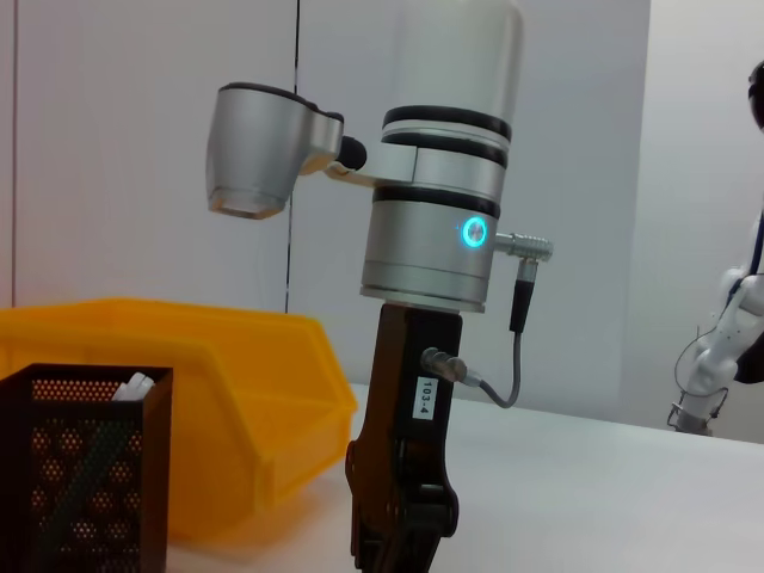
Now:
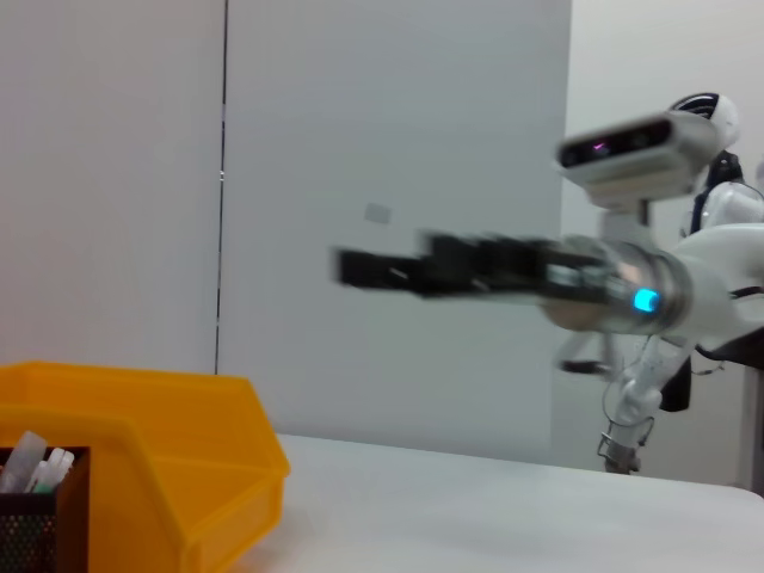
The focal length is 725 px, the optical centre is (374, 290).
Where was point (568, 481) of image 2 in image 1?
[635, 436]
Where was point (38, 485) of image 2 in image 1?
[127, 395]
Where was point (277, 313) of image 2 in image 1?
[346, 264]
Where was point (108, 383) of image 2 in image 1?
[187, 318]
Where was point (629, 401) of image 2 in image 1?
[703, 371]
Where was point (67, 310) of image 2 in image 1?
[149, 252]
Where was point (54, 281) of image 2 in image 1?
[137, 223]
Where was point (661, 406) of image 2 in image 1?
[736, 377]
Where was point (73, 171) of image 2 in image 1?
[155, 117]
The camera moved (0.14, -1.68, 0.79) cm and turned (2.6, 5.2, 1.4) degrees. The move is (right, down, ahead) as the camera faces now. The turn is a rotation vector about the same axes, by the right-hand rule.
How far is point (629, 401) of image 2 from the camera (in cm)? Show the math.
In image 1: (703, 371)
Lens distortion: small
Corrected for the turn = (703, 371) rotated by (-2.6, -5.2, -1.4) degrees = (630, 394)
Disparity in y = 394 − 401 = -7 px, too small to triangulate
Depth by eye ≈ 189.4 cm
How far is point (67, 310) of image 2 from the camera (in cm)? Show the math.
In image 1: (149, 252)
Lens distortion: small
Corrected for the turn = (149, 252) rotated by (-2.6, -5.2, -1.4) degrees = (74, 291)
Disparity in y = 291 − 310 = -19 px
Pixels from centre = 291 − 290 = 1 px
Depth = (focal length × move down − pixels from centre × move ahead) ÷ disparity = (725 × (-1.68) − 1 × 0.79) ÷ (-19) = (-1218 − 0.79) ÷ (-19) = -1218.79 ÷ (-19) = 64.1 cm
